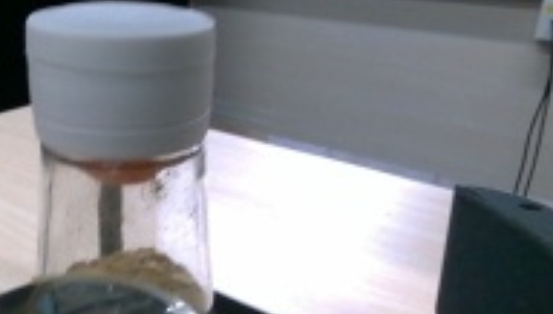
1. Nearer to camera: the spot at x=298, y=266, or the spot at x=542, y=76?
the spot at x=298, y=266
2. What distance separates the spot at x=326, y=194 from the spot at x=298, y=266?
~12.4 cm
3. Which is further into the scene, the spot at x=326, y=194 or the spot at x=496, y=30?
the spot at x=496, y=30
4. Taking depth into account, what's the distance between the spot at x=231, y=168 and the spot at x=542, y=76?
~109.8 cm
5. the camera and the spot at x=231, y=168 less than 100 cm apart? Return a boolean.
true
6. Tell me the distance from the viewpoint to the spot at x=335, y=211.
~48.4 cm
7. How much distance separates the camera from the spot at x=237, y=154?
~58.2 cm
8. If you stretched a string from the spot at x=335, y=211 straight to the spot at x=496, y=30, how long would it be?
~112.8 cm
